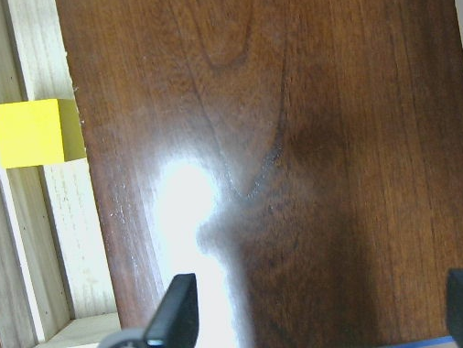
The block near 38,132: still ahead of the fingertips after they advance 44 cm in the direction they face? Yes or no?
no
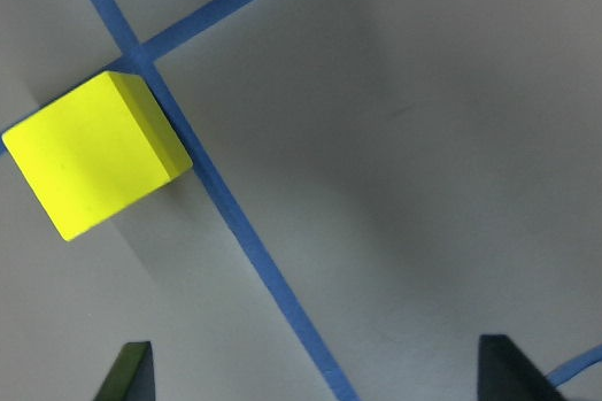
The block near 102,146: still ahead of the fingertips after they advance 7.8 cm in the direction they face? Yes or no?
no
